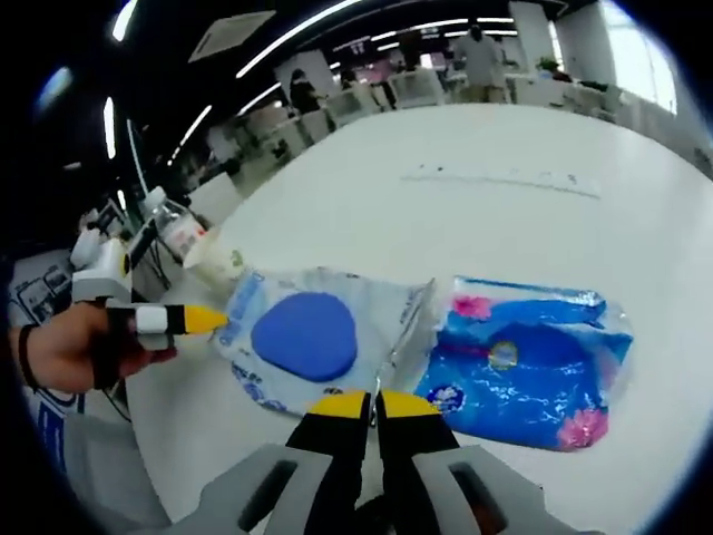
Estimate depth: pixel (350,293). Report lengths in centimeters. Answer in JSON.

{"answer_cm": 19.6}

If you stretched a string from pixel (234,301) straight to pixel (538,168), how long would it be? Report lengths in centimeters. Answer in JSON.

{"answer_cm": 43.1}

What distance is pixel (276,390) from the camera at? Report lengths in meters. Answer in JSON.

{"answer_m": 0.160}

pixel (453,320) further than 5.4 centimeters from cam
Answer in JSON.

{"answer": true}

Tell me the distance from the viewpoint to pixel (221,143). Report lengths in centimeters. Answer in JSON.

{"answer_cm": 344.6}

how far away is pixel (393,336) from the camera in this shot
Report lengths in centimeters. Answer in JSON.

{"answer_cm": 15.9}

